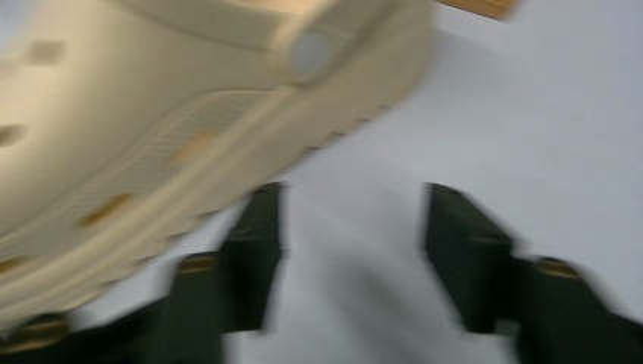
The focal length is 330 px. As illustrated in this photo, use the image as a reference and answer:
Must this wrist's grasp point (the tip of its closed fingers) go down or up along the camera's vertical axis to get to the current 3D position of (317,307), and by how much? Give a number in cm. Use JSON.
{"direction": "down", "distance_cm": 4.1}

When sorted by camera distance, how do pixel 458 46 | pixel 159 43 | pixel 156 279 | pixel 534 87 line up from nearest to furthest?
pixel 159 43
pixel 156 279
pixel 534 87
pixel 458 46

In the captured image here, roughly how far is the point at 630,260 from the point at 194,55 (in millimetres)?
178

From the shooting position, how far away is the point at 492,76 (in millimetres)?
182

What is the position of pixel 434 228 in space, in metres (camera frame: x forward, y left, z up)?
(0.091, -0.032, -0.012)

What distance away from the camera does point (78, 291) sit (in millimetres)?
135

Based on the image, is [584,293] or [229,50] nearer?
[584,293]

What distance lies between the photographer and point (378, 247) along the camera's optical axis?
140mm

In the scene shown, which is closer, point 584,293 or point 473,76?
point 584,293

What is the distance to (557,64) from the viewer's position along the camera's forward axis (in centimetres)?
18.2

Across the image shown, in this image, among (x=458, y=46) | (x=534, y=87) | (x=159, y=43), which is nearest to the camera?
(x=159, y=43)

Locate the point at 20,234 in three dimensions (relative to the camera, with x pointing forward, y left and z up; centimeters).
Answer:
(11.0, 10.1, -1.7)

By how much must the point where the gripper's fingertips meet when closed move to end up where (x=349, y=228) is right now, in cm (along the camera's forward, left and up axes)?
(3.4, -0.4, -1.2)

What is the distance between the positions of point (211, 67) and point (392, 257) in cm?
10.1

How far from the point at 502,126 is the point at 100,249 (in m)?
0.191

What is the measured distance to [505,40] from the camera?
7.74 inches

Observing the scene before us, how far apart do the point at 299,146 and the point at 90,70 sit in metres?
0.086

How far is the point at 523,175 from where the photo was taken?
0.491 ft

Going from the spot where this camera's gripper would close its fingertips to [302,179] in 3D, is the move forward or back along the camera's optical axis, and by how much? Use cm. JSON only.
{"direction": "forward", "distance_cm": 5.0}

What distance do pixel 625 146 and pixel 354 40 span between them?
0.443ft

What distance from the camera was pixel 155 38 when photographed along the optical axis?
100 mm

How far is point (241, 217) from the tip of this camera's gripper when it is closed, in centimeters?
4.3

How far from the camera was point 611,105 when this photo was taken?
0.537 feet

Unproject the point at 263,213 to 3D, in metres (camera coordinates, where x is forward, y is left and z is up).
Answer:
(0.081, 0.014, -0.007)

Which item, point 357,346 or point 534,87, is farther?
point 534,87

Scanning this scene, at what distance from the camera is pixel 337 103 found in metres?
0.154

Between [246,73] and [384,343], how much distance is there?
0.369 feet
